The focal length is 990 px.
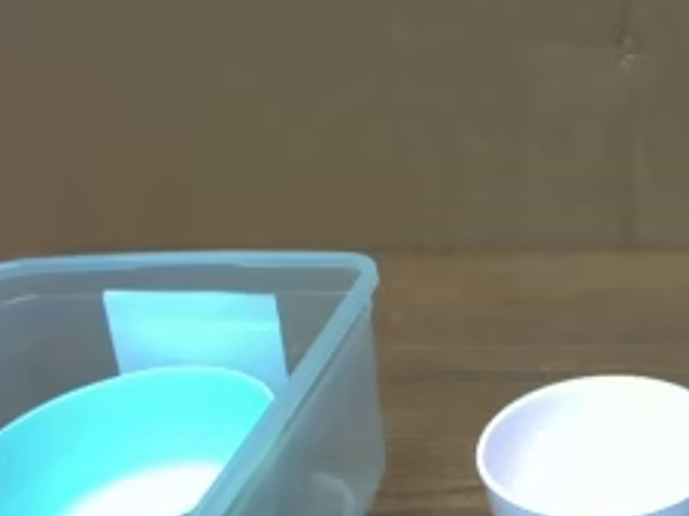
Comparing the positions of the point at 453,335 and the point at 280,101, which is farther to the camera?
the point at 280,101

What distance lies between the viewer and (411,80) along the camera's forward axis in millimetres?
631

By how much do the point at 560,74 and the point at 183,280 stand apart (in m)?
0.27

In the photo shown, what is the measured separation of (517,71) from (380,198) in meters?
0.13

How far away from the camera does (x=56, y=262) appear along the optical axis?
46.8 cm

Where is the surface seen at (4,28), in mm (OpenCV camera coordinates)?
(-219, -153, 736)

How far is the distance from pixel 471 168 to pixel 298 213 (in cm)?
13.3

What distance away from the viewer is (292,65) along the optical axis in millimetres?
660

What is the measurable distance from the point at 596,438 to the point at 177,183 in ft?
1.54

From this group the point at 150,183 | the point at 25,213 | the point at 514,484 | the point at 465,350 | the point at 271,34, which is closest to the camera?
the point at 514,484

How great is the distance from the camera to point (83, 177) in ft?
2.51

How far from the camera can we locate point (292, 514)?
33.4cm

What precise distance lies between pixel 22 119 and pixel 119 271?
34.7 cm

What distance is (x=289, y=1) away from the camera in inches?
25.23

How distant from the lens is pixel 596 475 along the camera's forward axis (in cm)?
32.6

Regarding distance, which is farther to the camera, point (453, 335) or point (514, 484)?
point (453, 335)

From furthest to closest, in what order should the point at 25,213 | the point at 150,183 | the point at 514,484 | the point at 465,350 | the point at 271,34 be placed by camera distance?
the point at 25,213, the point at 150,183, the point at 271,34, the point at 465,350, the point at 514,484

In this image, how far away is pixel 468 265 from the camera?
63.9 centimetres

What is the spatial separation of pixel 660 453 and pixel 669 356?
0.19 meters

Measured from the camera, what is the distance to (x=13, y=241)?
0.82 meters

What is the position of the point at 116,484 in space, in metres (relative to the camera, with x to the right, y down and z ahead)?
(-0.092, 0.096, 0.443)

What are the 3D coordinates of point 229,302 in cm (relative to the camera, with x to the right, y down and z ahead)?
(-4.6, 1.9, 44.3)
